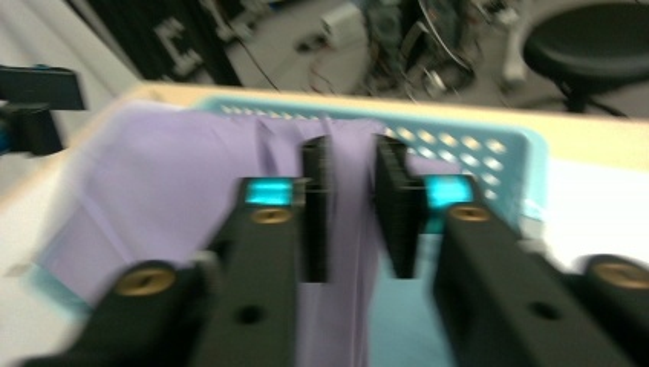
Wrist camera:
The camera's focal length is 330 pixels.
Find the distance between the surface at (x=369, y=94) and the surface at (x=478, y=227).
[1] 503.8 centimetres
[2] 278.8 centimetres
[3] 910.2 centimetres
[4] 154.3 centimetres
4

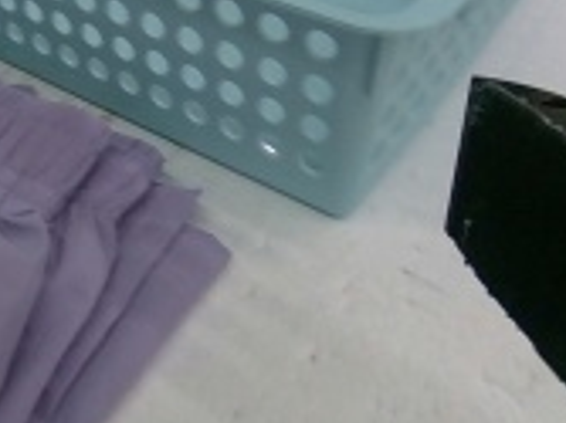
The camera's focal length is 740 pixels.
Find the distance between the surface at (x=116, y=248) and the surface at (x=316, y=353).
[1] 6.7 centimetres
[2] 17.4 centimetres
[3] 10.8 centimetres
1

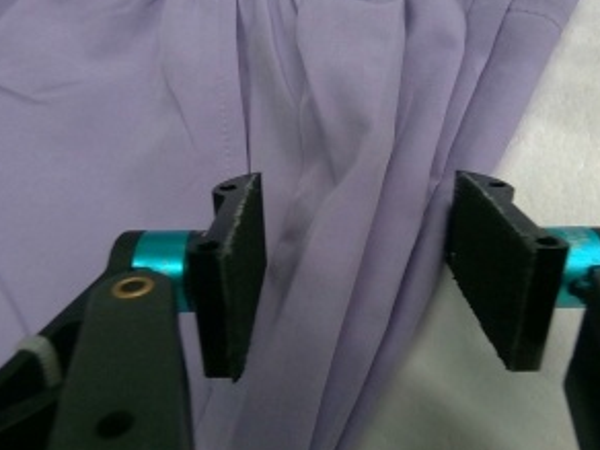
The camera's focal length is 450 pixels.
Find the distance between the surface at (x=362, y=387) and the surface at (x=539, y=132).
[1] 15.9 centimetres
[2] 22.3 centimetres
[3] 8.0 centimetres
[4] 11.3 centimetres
3

